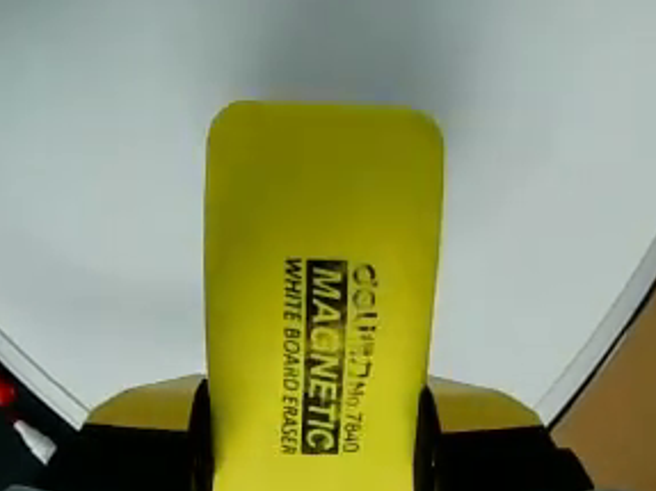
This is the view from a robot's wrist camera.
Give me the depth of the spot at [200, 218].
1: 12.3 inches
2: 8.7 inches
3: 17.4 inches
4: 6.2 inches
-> 2: 8.7 inches
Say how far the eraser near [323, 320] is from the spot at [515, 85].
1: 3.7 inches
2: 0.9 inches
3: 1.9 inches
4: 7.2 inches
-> 4: 7.2 inches
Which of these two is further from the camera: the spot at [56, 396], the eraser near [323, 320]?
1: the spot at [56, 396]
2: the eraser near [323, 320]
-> 1: the spot at [56, 396]
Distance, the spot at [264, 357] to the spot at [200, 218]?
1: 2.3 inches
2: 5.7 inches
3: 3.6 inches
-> 2: 5.7 inches
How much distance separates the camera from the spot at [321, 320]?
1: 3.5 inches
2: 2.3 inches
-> 1: 3.5 inches
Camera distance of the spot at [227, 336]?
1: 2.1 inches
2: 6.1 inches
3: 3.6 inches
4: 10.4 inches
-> 3: 3.6 inches
